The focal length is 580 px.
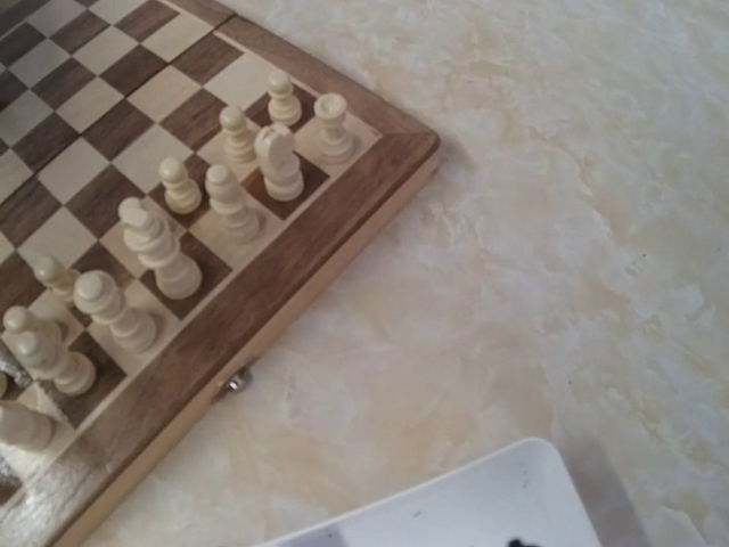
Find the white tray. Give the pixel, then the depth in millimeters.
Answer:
(478, 507), 219 millimeters

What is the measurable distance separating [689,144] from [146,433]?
0.31 meters

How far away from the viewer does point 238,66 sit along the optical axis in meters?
0.29

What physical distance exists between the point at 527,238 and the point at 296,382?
12.7 centimetres

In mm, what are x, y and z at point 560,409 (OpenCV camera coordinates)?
(86, 58, 236)

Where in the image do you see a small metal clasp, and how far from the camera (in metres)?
[234, 382], 0.239 metres

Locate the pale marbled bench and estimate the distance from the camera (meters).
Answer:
[547, 228], 0.274 meters

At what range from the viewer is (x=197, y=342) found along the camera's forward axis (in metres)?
0.23

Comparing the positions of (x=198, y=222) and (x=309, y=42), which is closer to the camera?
(x=198, y=222)

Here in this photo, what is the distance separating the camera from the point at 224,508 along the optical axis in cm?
22.3

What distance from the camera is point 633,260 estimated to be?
265mm

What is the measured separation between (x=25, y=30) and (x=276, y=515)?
0.32 meters

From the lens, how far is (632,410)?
0.23m

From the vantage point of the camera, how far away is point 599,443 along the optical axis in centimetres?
22.9

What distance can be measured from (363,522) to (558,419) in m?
0.09

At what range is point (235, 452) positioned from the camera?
0.763ft

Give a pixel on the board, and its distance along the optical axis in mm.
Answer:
[319,211], 253 mm

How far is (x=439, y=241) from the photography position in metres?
0.27

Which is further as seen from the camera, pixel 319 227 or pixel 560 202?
pixel 560 202

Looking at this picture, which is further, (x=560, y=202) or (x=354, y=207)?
(x=560, y=202)

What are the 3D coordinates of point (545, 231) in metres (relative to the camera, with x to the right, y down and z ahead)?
(0.090, -0.020, 0.273)
